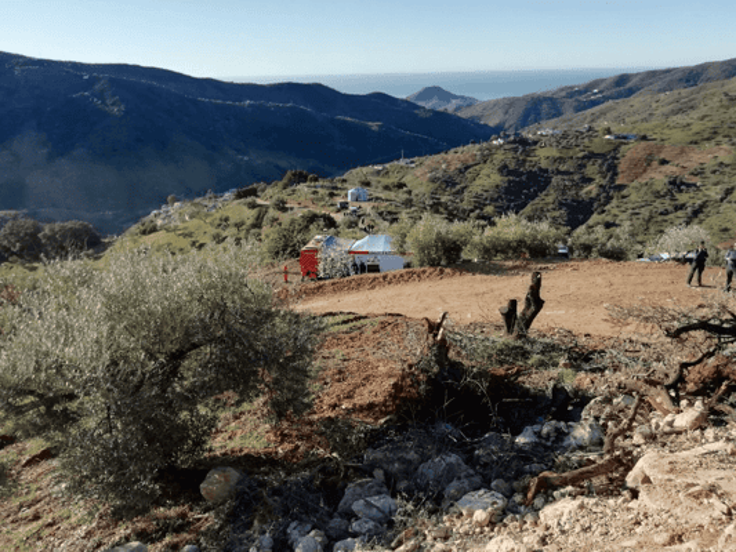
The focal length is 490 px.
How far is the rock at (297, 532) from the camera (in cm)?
524.6
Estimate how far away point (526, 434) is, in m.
6.434
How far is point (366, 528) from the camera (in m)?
5.141
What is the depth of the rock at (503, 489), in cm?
546.9
